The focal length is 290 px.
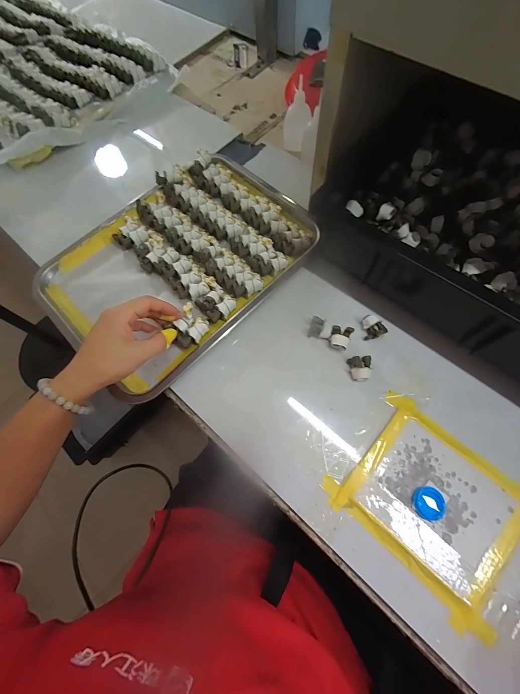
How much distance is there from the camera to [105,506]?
104.6cm

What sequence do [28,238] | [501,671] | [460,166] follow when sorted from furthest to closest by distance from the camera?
[28,238], [460,166], [501,671]

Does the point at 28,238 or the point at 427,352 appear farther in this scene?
the point at 28,238

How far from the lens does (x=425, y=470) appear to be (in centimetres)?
30.2

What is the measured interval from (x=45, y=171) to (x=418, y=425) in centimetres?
69.4

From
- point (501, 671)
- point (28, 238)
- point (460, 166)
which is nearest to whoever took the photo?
point (501, 671)

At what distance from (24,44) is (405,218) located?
0.835m

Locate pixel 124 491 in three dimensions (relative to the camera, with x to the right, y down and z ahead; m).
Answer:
(-0.506, 0.540, 1.087)

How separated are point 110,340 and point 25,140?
0.446 metres

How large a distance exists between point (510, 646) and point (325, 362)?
0.295 m

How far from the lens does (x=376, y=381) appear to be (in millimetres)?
340

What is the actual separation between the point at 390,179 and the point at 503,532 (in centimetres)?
41.3

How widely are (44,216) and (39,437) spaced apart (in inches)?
15.89

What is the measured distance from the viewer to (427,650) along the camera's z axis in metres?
0.260

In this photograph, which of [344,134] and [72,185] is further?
[72,185]

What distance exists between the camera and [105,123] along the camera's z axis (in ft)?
1.734

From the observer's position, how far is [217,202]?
0.433 meters

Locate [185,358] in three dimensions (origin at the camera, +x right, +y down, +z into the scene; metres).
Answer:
(-0.089, 0.014, 0.350)

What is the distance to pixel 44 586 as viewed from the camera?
103.9cm

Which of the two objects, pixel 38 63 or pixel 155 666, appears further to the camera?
pixel 38 63

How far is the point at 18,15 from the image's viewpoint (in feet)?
2.070

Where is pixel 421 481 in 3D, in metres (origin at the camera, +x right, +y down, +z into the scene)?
(0.166, 0.138, 0.298)

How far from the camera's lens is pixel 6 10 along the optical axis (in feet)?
2.099
